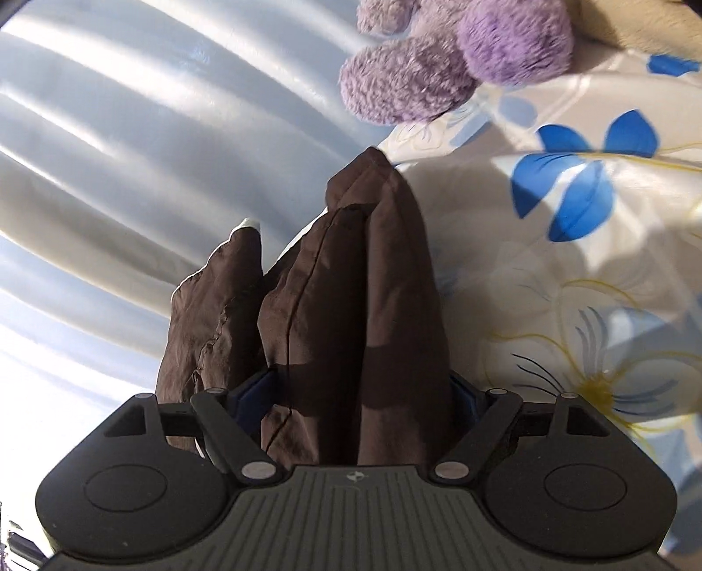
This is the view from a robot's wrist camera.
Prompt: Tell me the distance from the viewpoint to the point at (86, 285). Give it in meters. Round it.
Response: It's roughly 0.49 meters from the lens.

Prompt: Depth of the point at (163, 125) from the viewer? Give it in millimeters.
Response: Around 354 millimeters.

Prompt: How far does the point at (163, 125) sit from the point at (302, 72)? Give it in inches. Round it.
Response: I get 9 inches.

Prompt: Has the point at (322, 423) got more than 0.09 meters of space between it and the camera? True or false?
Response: true

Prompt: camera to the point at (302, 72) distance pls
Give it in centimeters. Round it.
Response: The point at (302, 72) sits about 33 centimeters away.

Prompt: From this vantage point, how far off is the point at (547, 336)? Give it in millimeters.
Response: Close to 135 millimeters.

